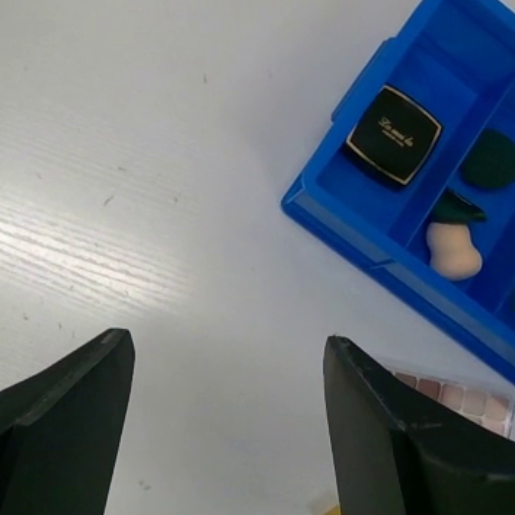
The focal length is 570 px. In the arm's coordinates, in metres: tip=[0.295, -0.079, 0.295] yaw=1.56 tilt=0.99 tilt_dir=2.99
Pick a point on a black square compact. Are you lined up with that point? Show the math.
Black square compact: pixel (393, 136)
Spot straight below the gripper: (162, 338)
Offset right in the picture ≈ 0.172 m
Offset up in the picture ≈ 0.156 m
Picture right, in the arm's axes = (cos(yaw), sin(yaw)) = (cos(1.56), sin(1.56)) = (0.011, 1.000)
Picture up, in the arm's axes = (-sin(yaw), cos(yaw)) = (-1.000, 0.011)
Move = offset right × picture right + offset up × picture up = 0.172 × (0.011, 1.000) + 0.156 × (-1.000, 0.011) = (-0.154, 0.174) m
New position = tip + move = (0.295, -0.079) + (-0.154, 0.174) = (0.141, 0.095) m
Distance to move = √((-0.154)² + 0.174²) = 0.232 m
Lined up (within 0.02 m)? 0.232 ≥ 0.02, so no
